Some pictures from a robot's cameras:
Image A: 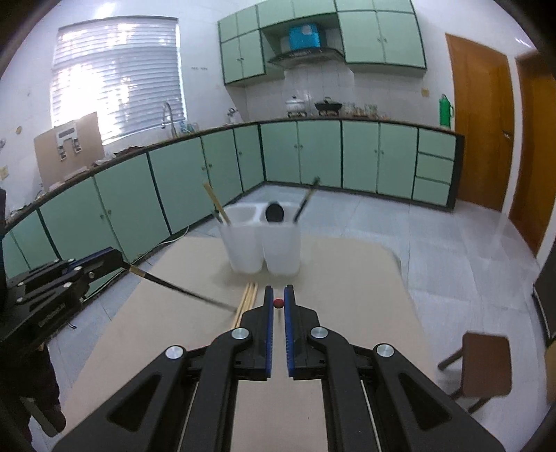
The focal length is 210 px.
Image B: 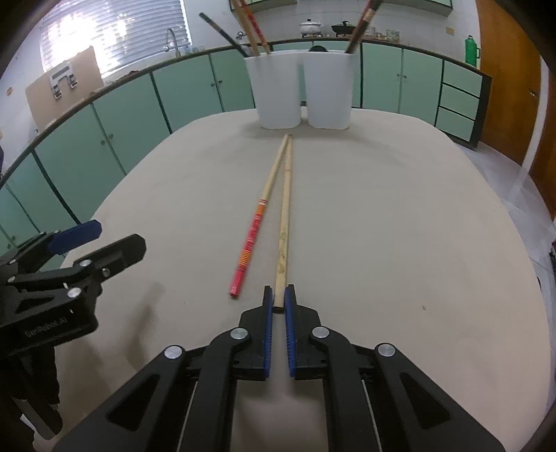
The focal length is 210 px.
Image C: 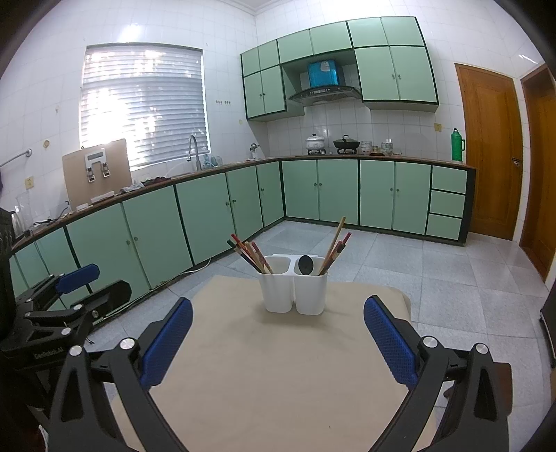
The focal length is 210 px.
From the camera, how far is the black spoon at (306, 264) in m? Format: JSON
{"answer_m": 0.47}
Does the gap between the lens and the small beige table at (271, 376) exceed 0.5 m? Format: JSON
{"answer": false}
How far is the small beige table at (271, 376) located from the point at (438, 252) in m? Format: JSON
{"answer_m": 1.90}
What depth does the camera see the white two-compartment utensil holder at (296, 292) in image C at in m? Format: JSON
{"answer_m": 0.45}
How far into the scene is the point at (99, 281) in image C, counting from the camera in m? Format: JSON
{"answer_m": 1.02}
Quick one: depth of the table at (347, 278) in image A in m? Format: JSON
{"answer_m": 0.39}
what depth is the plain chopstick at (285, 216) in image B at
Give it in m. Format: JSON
{"answer_m": 0.17}
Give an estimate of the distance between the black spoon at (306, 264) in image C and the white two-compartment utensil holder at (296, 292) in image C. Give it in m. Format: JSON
{"answer_m": 0.07}
